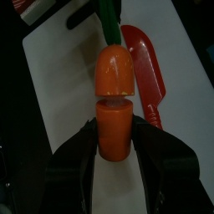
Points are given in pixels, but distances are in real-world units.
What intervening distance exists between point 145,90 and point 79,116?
0.380ft

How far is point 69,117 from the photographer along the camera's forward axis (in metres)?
0.233

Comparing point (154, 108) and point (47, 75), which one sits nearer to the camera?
point (154, 108)

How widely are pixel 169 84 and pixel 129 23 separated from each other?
10.5cm

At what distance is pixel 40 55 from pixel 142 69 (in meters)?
0.198

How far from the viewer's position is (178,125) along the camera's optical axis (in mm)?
197

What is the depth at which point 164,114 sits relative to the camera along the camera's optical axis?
202 mm

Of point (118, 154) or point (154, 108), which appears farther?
point (154, 108)

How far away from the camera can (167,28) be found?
0.713 ft

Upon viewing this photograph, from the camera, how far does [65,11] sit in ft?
0.856

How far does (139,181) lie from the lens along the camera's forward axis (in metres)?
0.200

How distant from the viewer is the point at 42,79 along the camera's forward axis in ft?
0.828

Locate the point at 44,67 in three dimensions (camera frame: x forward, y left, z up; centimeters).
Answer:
(25.4, 12.3, 5.7)

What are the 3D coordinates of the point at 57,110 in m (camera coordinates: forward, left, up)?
(0.239, 0.092, -0.006)

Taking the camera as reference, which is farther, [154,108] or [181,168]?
[154,108]

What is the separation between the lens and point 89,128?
11.3 cm

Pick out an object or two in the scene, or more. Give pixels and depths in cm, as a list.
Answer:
- carrot (113, 84): 10.9 cm

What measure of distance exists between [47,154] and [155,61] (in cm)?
22.0
